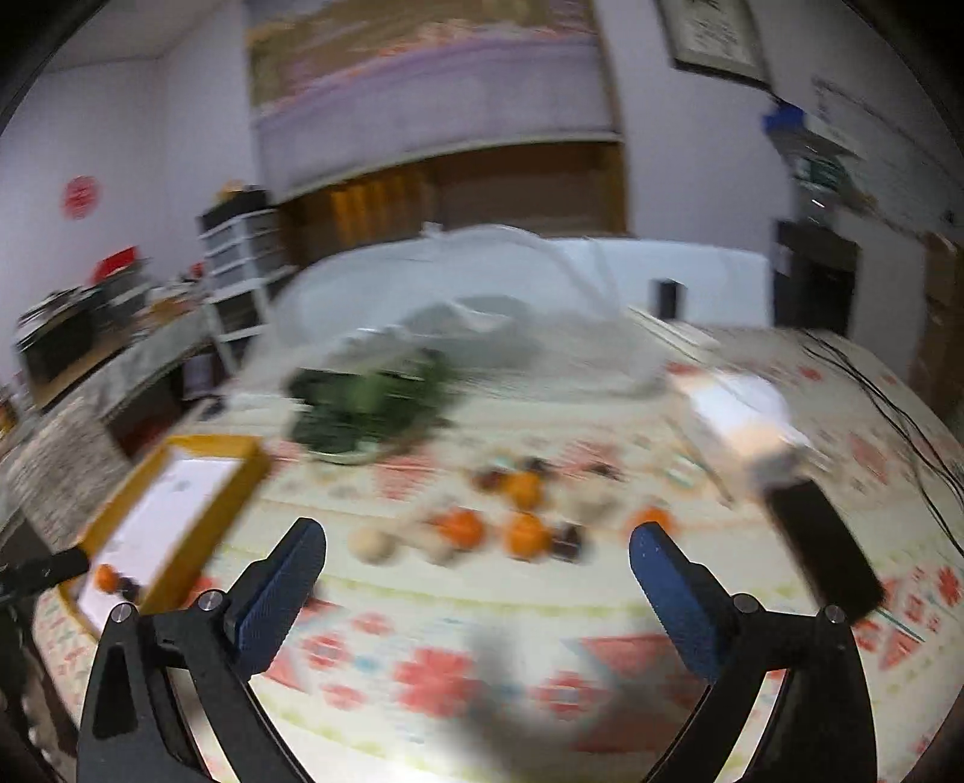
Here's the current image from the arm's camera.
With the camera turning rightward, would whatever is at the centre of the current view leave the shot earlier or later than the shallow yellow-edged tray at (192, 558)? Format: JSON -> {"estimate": "later"}
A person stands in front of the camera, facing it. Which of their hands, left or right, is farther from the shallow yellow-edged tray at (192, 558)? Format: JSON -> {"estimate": "left"}
